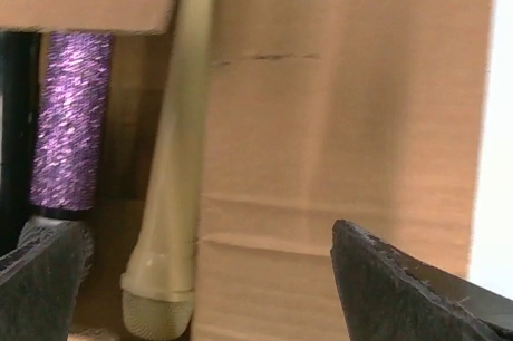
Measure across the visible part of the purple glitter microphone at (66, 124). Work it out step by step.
Physical size ~ 4.0 cm
Opposite edges: (38, 121), (101, 129)
Size in pixels = sqrt((101 - 38)**2 + (129 - 121)**2) = 64 px
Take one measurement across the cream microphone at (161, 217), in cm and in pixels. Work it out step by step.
Physical size ~ 19.3 cm
Opposite edges: (153, 340), (175, 23)
Size in pixels = sqrt((175 - 153)**2 + (340 - 23)**2) = 318 px
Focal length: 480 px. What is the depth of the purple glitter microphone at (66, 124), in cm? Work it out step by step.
Distance = focal length * physical size / size in pixels = 480 * 4.0 / 64 = 30.0 cm
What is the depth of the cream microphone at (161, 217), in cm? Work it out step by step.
Distance = focal length * physical size / size in pixels = 480 * 19.3 / 318 = 29.1 cm
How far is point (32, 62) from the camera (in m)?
0.325
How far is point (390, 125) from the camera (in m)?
0.174
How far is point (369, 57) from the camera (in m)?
0.176
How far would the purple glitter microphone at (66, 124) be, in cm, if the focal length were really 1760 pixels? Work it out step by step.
Distance = focal length * physical size / size in pixels = 1760 * 4.0 / 64 = 110.0 cm
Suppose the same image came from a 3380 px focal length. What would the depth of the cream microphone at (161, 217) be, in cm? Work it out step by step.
Distance = focal length * physical size / size in pixels = 3380 * 19.3 / 318 = 205.1 cm
